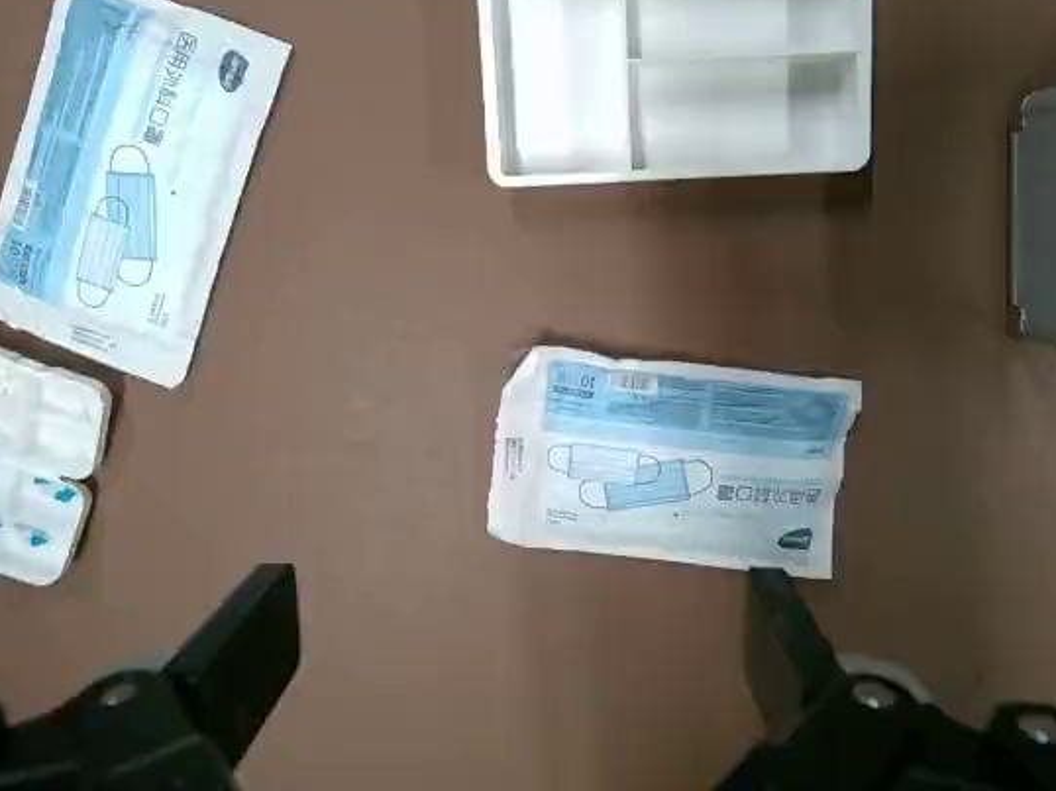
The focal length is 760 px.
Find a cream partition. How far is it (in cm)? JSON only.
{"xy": [672, 50], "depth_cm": 48.8}
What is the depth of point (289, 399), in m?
0.529
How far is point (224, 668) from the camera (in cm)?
11.1
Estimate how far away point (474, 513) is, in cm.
54.0
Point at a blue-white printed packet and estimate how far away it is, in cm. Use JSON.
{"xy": [672, 456], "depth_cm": 51.6}
